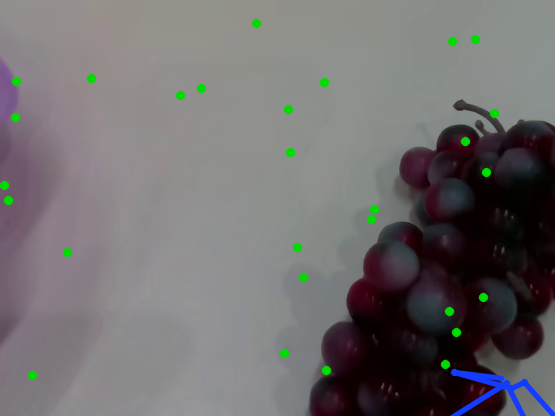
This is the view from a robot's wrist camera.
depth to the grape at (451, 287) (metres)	0.16
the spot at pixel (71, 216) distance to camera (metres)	0.22
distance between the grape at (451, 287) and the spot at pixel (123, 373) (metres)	0.12
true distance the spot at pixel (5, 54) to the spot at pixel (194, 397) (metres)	0.18
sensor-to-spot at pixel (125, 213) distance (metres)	0.22
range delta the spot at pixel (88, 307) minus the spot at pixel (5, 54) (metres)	-0.05
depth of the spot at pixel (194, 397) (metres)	0.20
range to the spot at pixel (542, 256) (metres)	0.17
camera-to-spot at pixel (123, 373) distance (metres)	0.20
